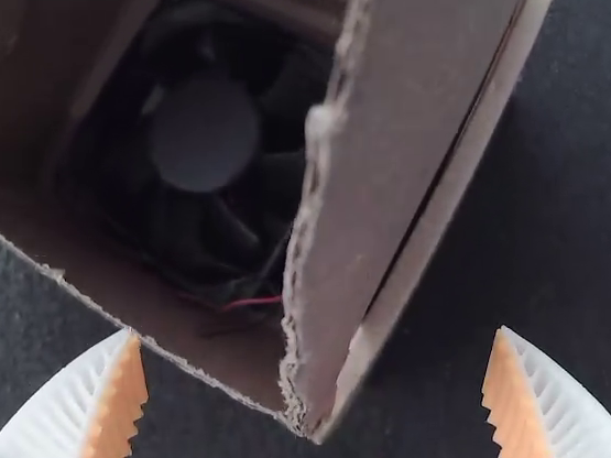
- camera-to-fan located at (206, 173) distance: 8 in
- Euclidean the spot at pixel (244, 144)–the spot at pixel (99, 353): 4 in
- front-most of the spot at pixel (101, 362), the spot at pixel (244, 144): the spot at pixel (101, 362)
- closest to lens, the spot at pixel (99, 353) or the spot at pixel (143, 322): the spot at pixel (99, 353)
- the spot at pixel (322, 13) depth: 9 in
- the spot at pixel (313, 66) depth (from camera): 8 in
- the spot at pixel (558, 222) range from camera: 8 in
